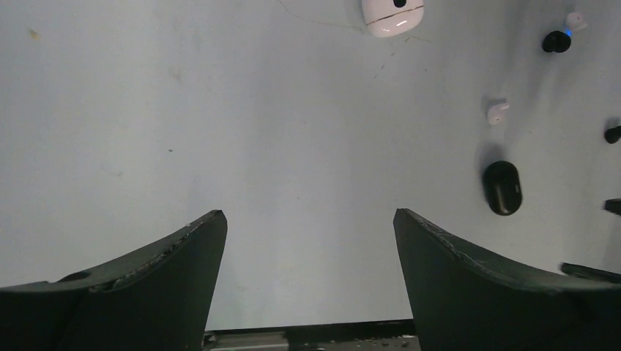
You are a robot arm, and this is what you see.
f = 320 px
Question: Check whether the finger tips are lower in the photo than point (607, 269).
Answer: no

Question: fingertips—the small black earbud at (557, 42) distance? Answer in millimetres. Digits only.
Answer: 359

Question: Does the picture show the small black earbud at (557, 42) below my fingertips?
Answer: no

